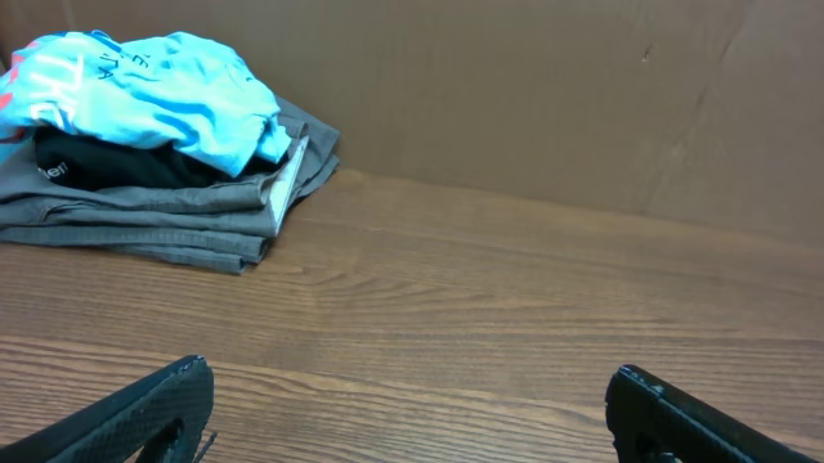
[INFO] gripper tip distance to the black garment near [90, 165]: 379 mm.
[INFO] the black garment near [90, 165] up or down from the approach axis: Down.
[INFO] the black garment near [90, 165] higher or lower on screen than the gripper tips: Higher.
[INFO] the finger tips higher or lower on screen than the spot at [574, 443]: Higher.
